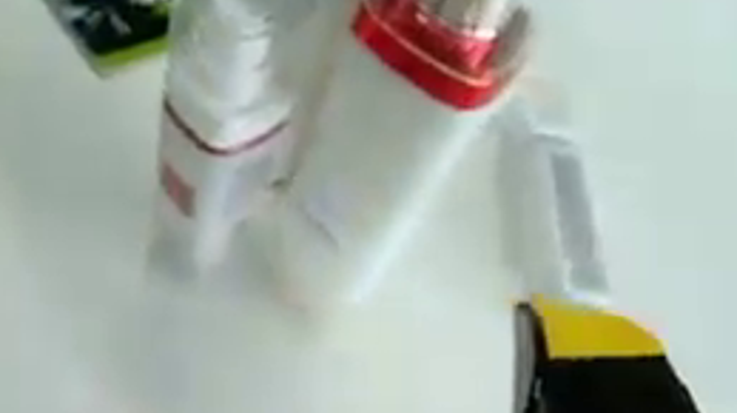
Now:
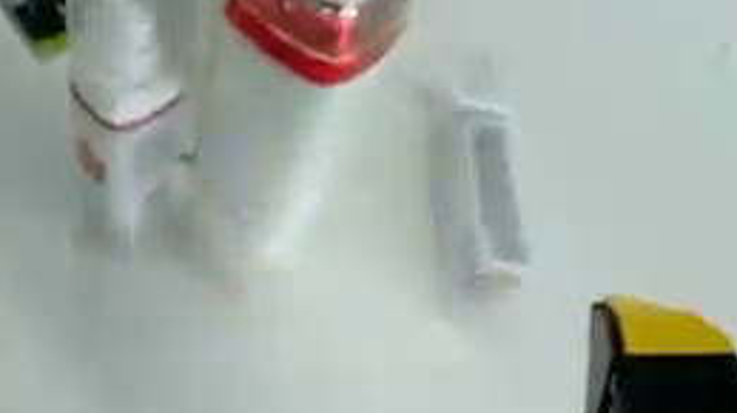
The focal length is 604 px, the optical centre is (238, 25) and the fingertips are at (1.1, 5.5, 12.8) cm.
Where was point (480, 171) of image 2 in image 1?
[558, 199]
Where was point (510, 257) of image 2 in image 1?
[590, 287]
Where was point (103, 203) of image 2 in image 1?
[187, 230]
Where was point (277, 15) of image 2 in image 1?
[413, 33]
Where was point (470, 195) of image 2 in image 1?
[550, 223]
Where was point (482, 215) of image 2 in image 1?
[562, 243]
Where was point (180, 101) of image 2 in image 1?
[287, 123]
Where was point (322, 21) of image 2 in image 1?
[461, 41]
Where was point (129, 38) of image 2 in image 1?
[241, 54]
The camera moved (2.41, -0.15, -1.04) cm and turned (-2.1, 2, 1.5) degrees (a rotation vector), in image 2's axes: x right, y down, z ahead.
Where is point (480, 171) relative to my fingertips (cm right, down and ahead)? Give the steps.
Same point in image 1: (558, 199)
Lens distortion: too large to triangulate
Depth by eye: about 23.9 cm
Right of the camera: about 10.3 cm
Down from the camera: about 6.3 cm
From the fingertips = (right, down, depth) - fingertips = (10.3, 6.3, 23.9) - (1.1, 5.5, 12.8) = (9.2, 0.8, 11.1) cm
Would closing now pinch that exact spot? no
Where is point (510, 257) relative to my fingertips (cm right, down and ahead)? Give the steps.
Same point in image 1: (590, 287)
Lens distortion: too large to triangulate
Depth by eye: about 20.9 cm
Right of the camera: about 10.7 cm
Down from the camera: about 9.2 cm
From the fingertips = (right, down, depth) - fingertips = (10.7, 9.2, 20.9) - (1.1, 5.5, 12.8) = (9.6, 3.7, 8.1) cm
Would closing now pinch that exact spot? no
